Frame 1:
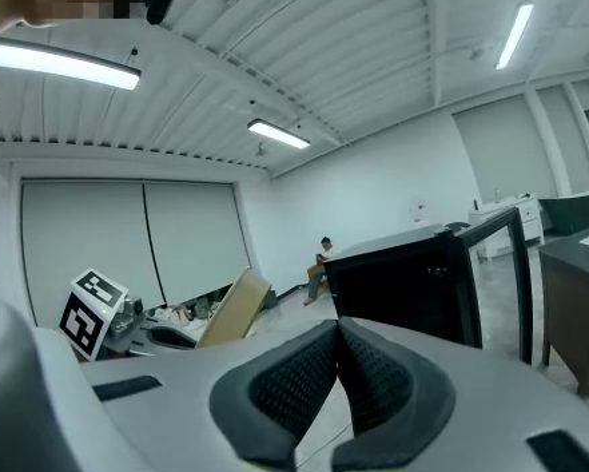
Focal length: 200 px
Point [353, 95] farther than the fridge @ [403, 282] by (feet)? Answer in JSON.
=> {"result_ft": 6.3}
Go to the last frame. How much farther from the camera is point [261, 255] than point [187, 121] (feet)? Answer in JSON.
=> {"result_ft": 6.4}
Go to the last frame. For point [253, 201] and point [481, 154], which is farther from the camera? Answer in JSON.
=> {"result": "point [253, 201]"}
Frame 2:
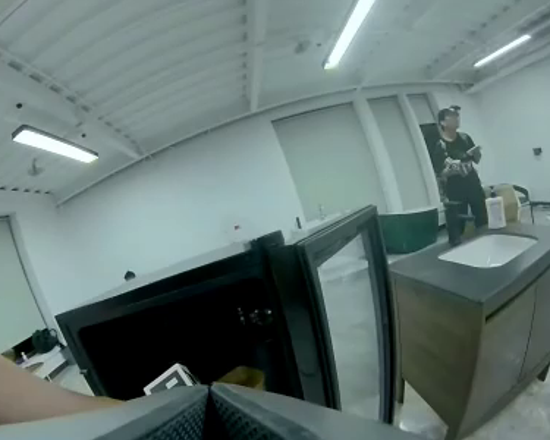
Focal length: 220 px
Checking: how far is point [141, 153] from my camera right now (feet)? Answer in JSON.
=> {"result_ft": 10.7}
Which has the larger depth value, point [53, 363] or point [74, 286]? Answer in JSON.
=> {"result": "point [74, 286]"}
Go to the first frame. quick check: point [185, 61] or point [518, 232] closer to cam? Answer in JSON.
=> {"result": "point [518, 232]"}
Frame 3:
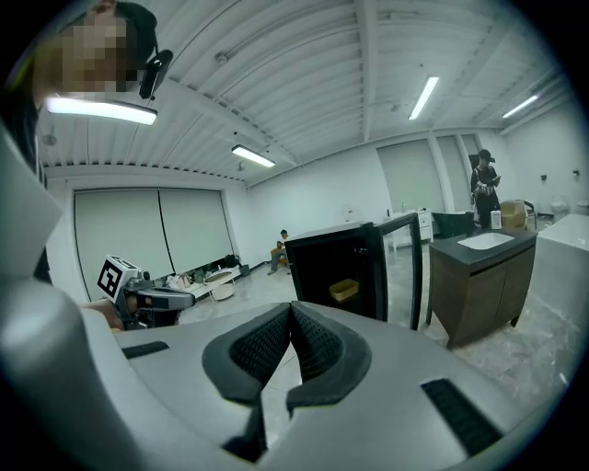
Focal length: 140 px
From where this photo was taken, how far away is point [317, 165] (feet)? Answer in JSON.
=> {"result_ft": 12.0}
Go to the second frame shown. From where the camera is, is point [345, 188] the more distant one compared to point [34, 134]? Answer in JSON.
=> {"result": true}
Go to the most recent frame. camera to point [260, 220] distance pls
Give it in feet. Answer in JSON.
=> {"result_ft": 14.8}
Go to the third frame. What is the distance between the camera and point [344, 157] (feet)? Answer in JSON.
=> {"result_ft": 11.1}
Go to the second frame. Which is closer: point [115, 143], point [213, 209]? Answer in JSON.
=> {"result": "point [115, 143]"}
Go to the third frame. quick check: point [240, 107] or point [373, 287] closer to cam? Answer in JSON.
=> {"result": "point [373, 287]"}
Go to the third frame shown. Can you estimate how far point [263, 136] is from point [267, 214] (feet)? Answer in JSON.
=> {"result_ft": 8.0}
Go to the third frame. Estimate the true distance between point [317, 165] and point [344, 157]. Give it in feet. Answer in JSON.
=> {"result_ft": 2.5}
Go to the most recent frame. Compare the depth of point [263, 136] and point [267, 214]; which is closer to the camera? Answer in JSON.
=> {"result": "point [263, 136]"}
